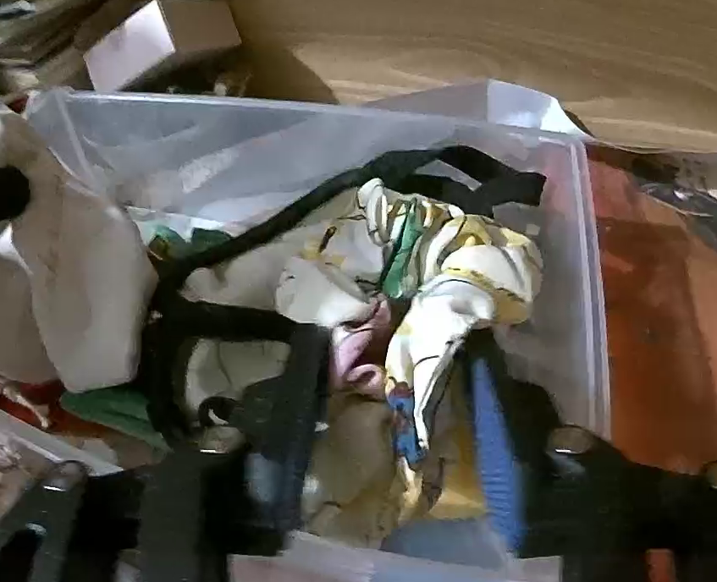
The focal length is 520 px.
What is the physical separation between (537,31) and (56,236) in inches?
9.80

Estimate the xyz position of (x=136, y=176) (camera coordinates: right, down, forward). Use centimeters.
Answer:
(-12.6, -6.1, 27.1)

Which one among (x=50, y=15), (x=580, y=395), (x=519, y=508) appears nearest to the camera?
(x=519, y=508)

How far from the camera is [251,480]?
0.079 meters

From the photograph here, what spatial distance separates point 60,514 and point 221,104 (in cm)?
17.8

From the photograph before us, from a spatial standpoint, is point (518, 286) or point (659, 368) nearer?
point (518, 286)

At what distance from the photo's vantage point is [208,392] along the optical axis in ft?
0.481

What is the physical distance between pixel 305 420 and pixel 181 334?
3.11 inches

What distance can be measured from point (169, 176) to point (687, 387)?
0.893 ft

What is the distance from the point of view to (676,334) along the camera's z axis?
199 mm

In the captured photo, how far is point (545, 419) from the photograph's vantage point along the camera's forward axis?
8.8cm

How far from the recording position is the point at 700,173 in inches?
10.39

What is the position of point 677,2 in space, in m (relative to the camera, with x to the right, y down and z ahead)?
(0.163, -0.143, 0.199)

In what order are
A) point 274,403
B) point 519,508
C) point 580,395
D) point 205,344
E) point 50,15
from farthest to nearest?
1. point 50,15
2. point 205,344
3. point 580,395
4. point 274,403
5. point 519,508

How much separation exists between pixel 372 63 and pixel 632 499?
28.3cm

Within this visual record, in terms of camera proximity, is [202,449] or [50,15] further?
[50,15]

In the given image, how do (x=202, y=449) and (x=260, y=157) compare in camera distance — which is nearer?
(x=202, y=449)

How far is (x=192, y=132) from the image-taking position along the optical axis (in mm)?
227

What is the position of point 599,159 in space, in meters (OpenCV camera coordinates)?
(0.145, -0.076, 0.282)

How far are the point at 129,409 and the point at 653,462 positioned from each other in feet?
0.604

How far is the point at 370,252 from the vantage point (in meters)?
0.143

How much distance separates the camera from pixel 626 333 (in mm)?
204

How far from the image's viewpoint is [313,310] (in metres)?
0.141
